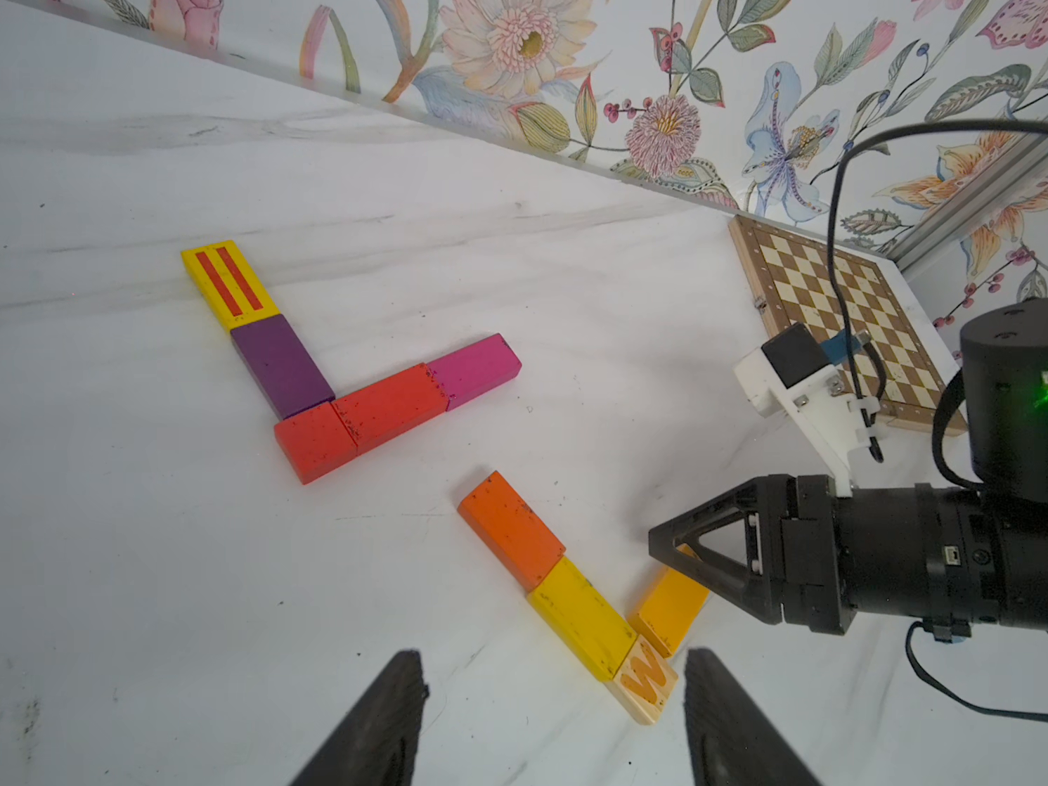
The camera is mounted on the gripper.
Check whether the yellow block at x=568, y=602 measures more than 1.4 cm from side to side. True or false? True
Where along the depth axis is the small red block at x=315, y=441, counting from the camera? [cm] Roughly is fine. Roughly 25 cm.
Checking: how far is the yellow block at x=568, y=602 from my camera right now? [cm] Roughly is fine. Depth: 26 cm.
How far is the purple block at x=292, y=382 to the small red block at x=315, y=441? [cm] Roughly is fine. Straight line: 4 cm.
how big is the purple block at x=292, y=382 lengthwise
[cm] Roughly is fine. About 6 cm.
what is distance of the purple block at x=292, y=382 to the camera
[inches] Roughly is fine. Roughly 10 in.
